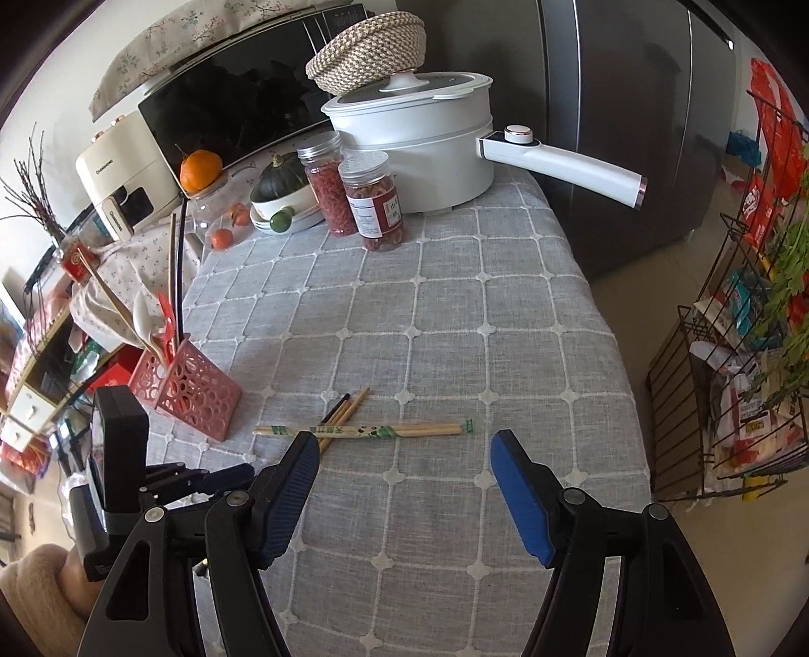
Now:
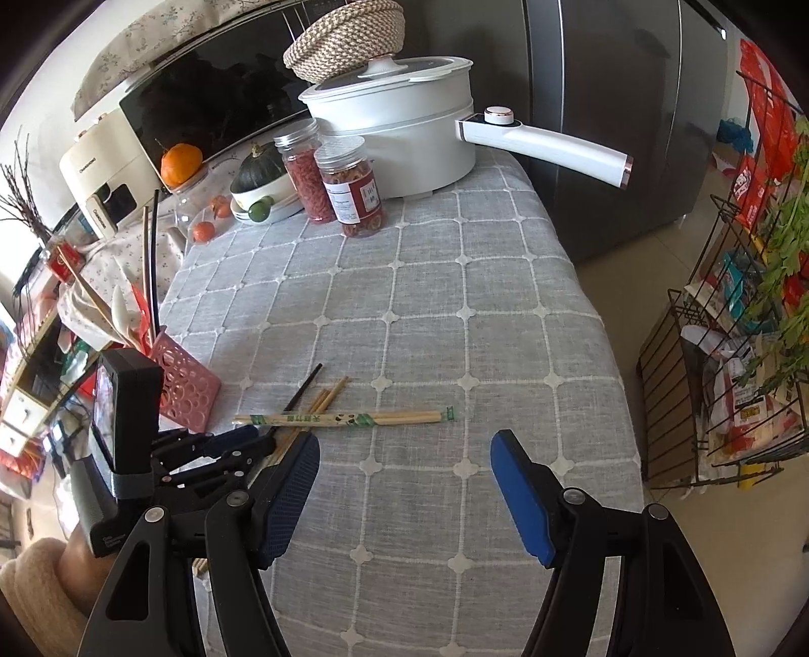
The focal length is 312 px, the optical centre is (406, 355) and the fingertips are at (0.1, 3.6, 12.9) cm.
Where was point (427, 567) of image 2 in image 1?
[446, 573]
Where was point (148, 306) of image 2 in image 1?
[173, 312]
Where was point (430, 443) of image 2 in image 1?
[451, 455]
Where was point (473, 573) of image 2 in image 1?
[491, 580]
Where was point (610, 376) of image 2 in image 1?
[622, 392]
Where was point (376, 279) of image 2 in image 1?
[398, 294]
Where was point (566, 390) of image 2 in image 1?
[581, 406]
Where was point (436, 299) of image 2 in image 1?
[457, 316]
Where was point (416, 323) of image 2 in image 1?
[438, 339]
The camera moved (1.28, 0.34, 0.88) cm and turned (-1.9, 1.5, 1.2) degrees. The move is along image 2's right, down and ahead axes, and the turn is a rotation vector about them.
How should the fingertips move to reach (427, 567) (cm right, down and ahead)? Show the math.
In image 1: (446, 573)
Lens distortion: too large to triangulate
Depth by eye ≈ 17.8 cm
Right of the camera ≈ 1.4 cm
Down from the camera ≈ 14.5 cm
Offset = (right, down, depth) − fingertips = (1.4, 14.5, 17.8) − (0.1, 3.6, 12.9) = (1.3, 10.9, 4.9) cm
Is that point where the fingertips would close? no
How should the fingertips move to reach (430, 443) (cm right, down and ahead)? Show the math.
In image 1: (451, 455)
Lens distortion: too large to triangulate
Depth by eye ≈ 22.7 cm
Right of the camera ≈ 1.7 cm
Down from the camera ≈ 6.6 cm
Offset = (right, down, depth) − fingertips = (1.7, 6.6, 22.7) − (0.1, 3.6, 12.9) = (1.6, 3.0, 9.8) cm
Is that point where the fingertips would close? no
